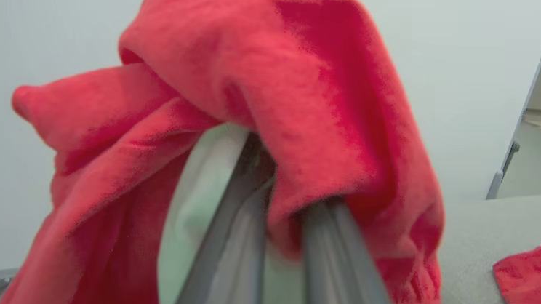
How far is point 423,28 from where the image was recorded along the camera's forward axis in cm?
95.5

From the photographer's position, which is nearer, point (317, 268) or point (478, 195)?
point (317, 268)

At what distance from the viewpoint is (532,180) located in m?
2.420

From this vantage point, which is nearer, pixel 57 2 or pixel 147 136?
pixel 147 136

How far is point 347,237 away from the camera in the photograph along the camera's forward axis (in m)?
0.069

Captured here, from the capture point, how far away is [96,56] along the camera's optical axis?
2.044 ft

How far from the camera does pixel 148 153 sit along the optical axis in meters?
0.086

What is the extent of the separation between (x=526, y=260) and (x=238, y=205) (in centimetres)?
56.6

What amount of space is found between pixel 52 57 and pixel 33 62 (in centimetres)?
3.0

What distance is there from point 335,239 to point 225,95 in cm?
3.7

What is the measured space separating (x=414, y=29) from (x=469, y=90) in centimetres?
36.1

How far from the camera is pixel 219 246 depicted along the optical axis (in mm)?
67

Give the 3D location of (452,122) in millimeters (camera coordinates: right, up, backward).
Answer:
(602, 98, -1166)

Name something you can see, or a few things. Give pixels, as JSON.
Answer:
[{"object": "red garment", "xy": [272, 71]}]

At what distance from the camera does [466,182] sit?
1.339 meters

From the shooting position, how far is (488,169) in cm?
138.3

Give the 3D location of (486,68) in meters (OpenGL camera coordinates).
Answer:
(0.718, 0.275, -1.144)

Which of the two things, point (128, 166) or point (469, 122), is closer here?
point (128, 166)
